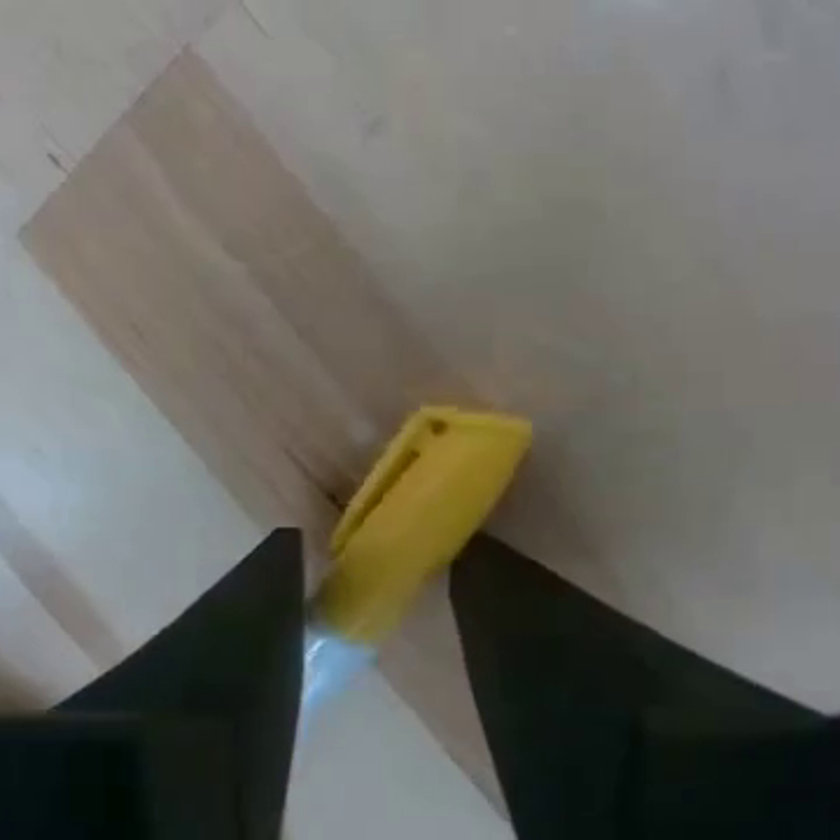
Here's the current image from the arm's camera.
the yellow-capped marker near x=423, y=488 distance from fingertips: 0.9 in.
